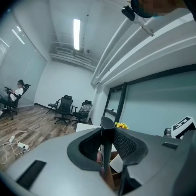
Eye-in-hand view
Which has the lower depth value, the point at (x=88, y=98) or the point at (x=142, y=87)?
point at (x=142, y=87)
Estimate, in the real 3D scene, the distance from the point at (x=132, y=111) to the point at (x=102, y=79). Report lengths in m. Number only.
1.92
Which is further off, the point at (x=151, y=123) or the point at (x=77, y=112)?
point at (x=77, y=112)
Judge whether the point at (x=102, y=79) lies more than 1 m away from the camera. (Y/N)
Y.
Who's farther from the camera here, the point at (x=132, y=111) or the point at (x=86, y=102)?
point at (x=86, y=102)
